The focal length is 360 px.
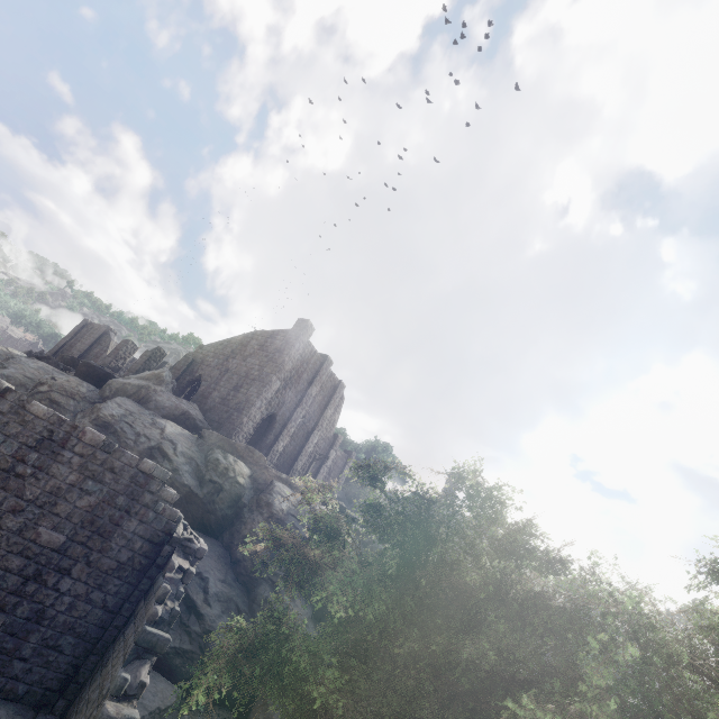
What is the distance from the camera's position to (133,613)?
436 inches

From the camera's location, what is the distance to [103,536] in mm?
11617

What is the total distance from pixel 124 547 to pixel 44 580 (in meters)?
2.01

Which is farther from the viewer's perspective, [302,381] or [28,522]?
[302,381]

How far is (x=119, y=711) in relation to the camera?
7887 millimetres

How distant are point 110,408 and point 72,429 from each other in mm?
9751

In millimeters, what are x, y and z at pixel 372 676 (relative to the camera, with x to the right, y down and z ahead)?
(300, 7380, 8359)

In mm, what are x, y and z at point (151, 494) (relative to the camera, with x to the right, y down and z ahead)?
(-7237, 4701, 12484)

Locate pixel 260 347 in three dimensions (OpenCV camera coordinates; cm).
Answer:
(-885, -105, 3200)

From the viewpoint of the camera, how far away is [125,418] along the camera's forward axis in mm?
20656

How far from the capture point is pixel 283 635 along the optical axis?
22.4 feet

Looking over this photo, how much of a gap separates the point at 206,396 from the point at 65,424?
18931 mm

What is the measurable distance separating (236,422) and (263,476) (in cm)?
621

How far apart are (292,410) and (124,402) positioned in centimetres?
1405

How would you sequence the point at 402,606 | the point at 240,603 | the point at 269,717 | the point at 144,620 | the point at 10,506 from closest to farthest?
the point at 402,606 → the point at 144,620 → the point at 10,506 → the point at 269,717 → the point at 240,603

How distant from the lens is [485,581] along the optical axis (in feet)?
24.3

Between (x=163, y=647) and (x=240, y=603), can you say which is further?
(x=240, y=603)

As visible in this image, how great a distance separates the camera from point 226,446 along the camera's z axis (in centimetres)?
2291

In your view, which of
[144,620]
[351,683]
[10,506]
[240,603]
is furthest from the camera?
[240,603]

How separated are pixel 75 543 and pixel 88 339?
36816 millimetres

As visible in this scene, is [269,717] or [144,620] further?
[269,717]

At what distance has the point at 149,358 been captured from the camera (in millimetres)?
35188

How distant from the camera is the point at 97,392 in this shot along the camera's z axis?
22.9 m
